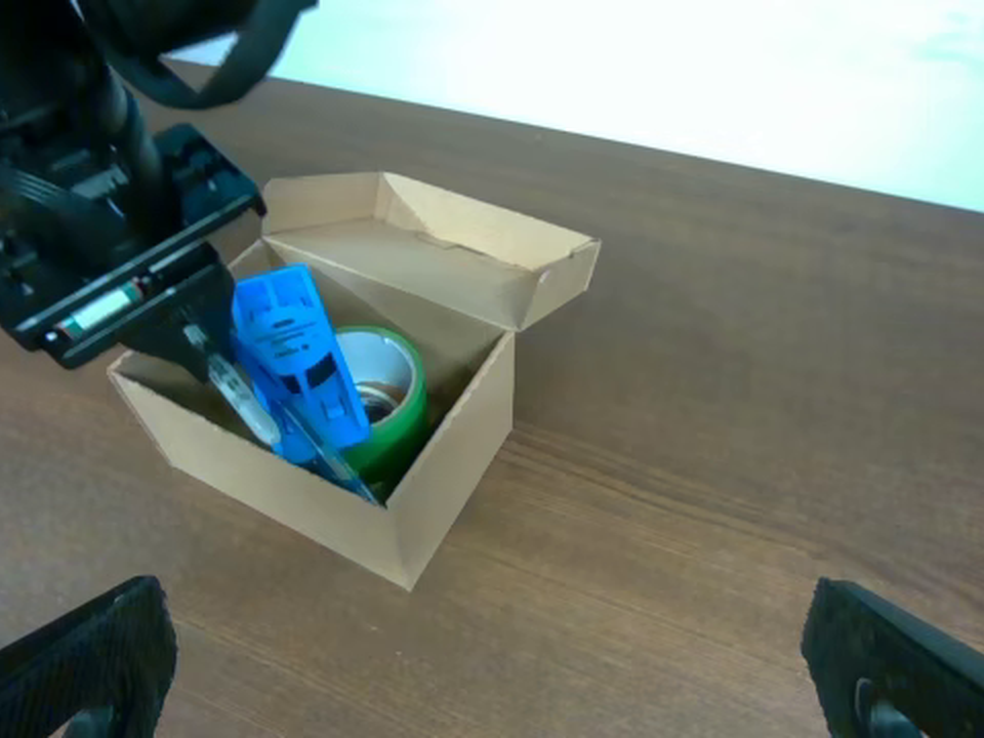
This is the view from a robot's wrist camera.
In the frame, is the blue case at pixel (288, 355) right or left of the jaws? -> left
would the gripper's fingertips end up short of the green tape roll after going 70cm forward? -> nope
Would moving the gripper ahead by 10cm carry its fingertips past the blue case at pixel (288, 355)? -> nope
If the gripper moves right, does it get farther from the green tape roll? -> yep
